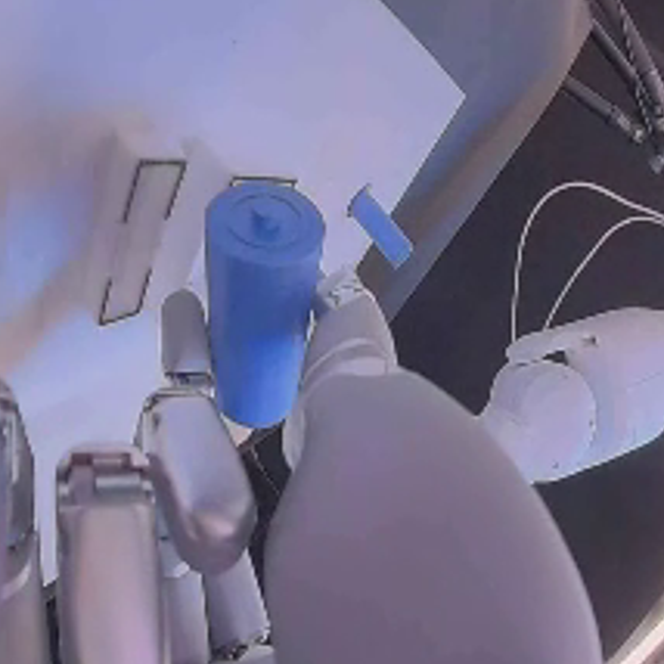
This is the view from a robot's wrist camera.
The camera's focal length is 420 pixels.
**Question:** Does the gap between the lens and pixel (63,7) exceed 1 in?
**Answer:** yes

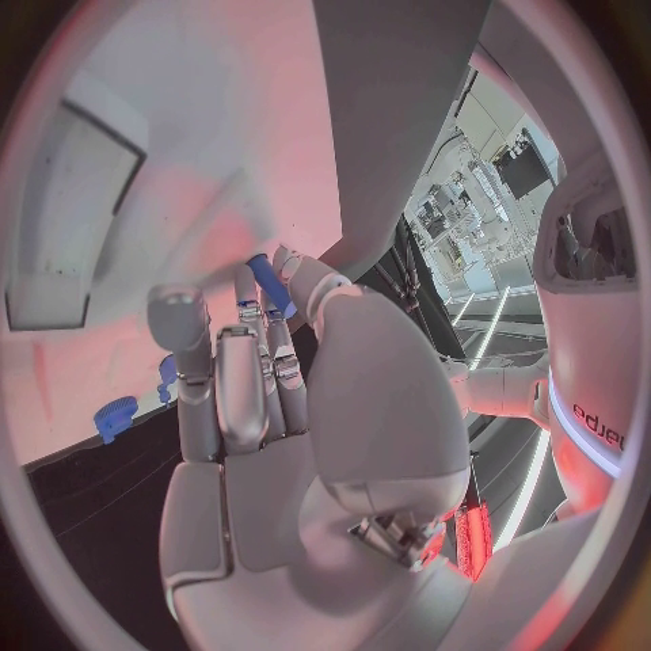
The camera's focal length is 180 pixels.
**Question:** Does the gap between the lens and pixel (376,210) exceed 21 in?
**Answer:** no

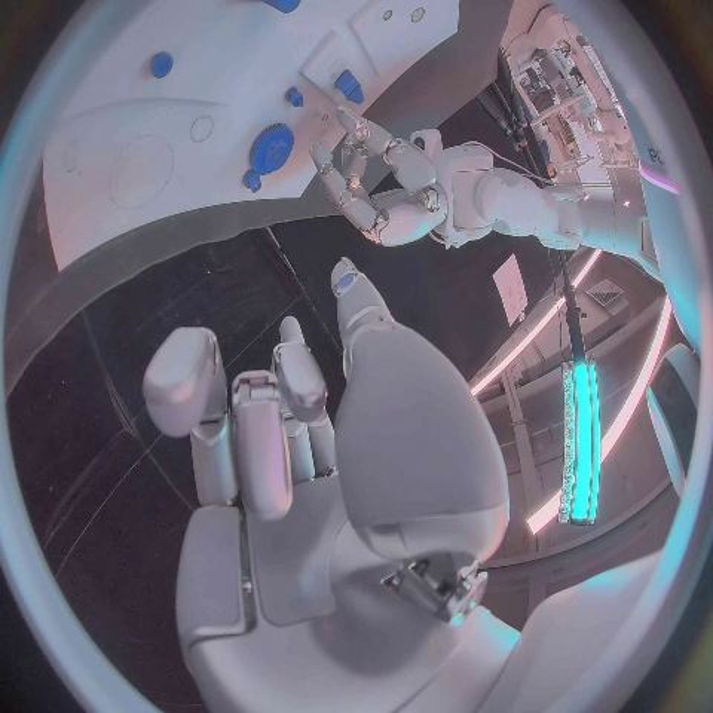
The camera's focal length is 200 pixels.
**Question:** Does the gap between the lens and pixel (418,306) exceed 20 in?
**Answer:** yes

